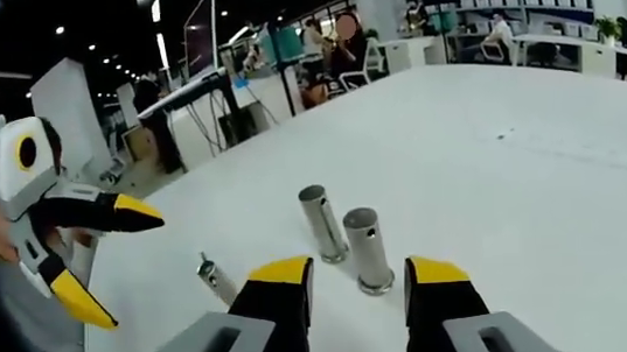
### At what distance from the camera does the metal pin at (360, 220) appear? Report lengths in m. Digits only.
0.129

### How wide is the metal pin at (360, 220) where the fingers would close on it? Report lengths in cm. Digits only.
1.7

